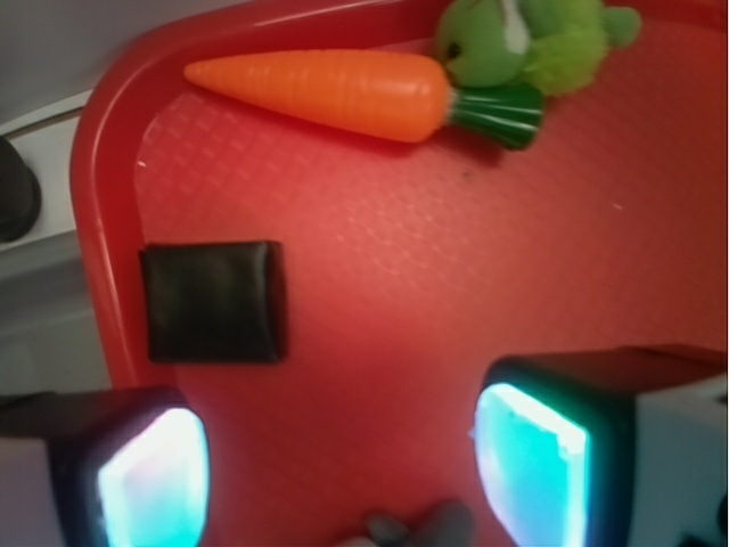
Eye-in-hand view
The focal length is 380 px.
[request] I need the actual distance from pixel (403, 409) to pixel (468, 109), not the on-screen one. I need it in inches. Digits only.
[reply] 4.4
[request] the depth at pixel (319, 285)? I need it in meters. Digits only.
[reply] 0.143
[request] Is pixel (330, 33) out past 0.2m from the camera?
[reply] no
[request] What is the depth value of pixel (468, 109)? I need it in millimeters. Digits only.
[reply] 123
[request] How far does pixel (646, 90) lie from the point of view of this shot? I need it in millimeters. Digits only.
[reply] 146
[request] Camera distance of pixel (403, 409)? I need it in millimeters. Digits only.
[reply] 146
